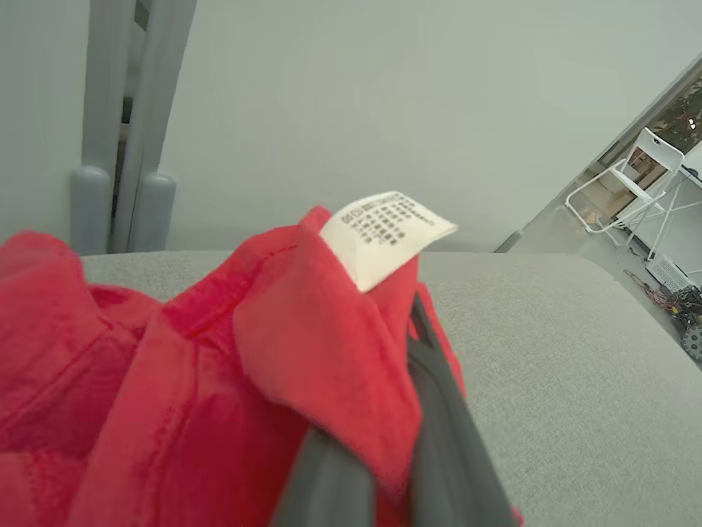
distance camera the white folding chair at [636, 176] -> about 261.4 centimetres
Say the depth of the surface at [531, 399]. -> about 30.3 centimetres
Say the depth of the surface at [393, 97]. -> about 51.8 centimetres
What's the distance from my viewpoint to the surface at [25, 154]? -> about 39.3 centimetres
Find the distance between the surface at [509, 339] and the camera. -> about 35.7 centimetres
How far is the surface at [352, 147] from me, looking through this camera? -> about 56.1 centimetres
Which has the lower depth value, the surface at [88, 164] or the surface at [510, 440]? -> the surface at [510, 440]
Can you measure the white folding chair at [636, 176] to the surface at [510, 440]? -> about 328.5 centimetres
